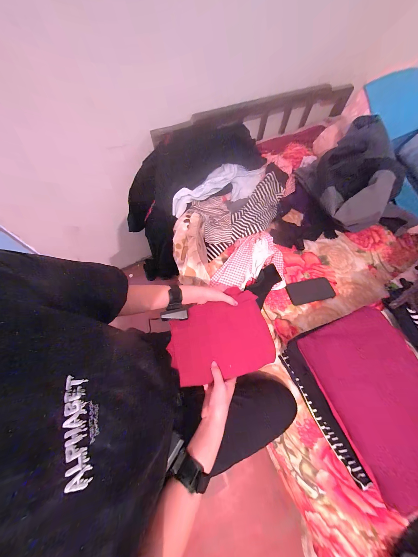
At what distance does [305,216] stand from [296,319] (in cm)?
50.0

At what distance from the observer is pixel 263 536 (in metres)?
1.001

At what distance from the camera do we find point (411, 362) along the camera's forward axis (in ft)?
1.395

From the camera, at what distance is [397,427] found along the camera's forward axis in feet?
1.213

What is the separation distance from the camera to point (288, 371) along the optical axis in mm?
509

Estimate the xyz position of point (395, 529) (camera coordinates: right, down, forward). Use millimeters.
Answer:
(393, 529, 384)

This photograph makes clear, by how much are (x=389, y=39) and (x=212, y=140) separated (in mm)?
1017

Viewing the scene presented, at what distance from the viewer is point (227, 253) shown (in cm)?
69.9

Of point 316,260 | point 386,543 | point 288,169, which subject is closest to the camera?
point 386,543

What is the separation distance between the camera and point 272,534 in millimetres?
1005

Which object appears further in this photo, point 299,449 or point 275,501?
point 275,501

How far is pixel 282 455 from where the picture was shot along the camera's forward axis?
507 mm

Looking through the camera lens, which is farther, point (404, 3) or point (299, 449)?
point (404, 3)

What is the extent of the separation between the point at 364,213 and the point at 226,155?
65.2 cm

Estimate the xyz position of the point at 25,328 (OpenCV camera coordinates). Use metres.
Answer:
(-0.246, 0.067, 0.244)

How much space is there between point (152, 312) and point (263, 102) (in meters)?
1.127

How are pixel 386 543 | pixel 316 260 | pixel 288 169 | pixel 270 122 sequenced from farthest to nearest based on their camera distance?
pixel 270 122, pixel 288 169, pixel 316 260, pixel 386 543

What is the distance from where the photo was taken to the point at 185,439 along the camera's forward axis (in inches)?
14.10

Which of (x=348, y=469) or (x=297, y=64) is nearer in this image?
(x=348, y=469)

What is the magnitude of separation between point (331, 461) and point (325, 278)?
51.3 centimetres

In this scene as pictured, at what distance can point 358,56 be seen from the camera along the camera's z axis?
0.925m

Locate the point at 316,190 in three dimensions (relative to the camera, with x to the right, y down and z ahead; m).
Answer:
(0.469, -0.385, 0.799)

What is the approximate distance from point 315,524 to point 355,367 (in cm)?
40.3
